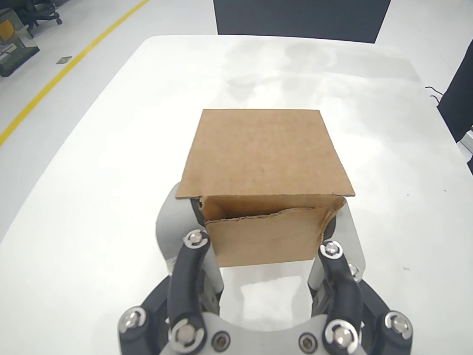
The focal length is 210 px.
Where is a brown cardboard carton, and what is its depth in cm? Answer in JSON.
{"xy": [270, 181], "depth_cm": 9.8}
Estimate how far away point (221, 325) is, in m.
0.062
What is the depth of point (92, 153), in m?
0.282
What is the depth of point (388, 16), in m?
2.434
